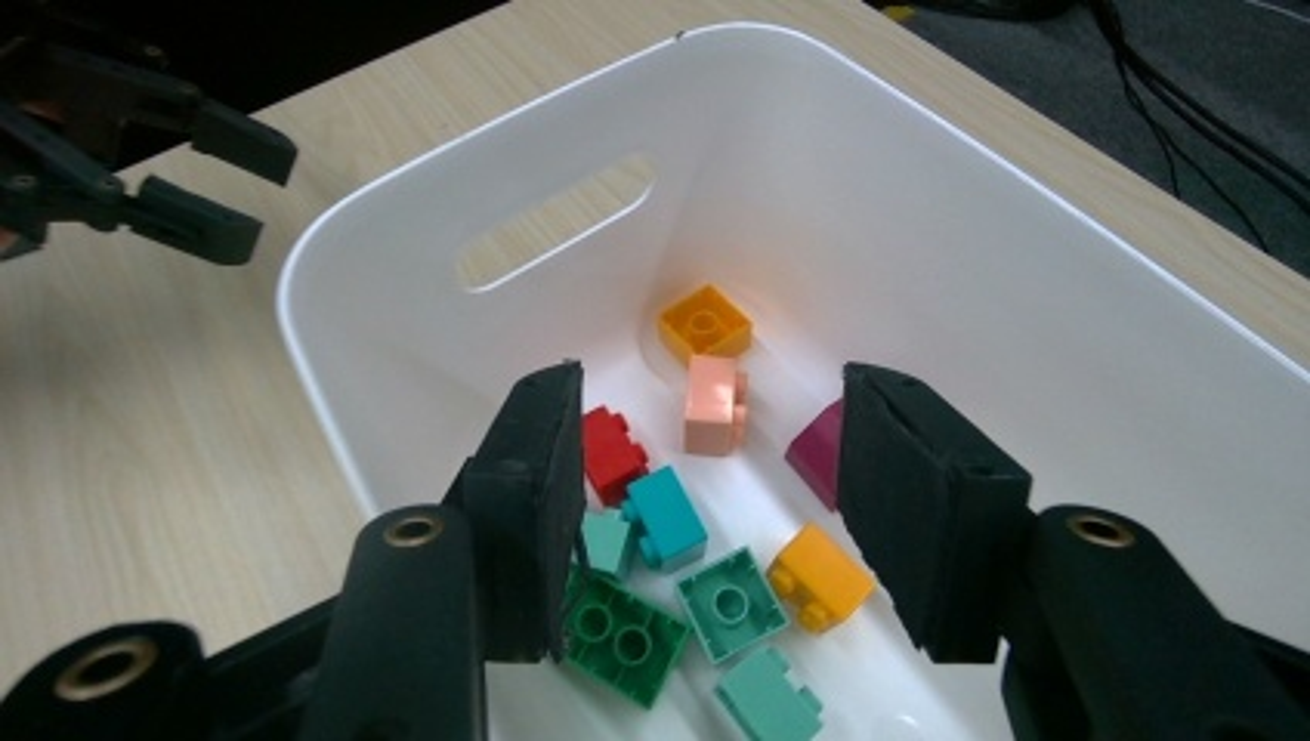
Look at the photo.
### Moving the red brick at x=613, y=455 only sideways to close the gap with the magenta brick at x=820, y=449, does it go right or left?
right

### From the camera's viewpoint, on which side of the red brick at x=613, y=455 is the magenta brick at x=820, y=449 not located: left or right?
left

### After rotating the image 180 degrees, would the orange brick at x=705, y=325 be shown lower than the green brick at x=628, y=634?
yes

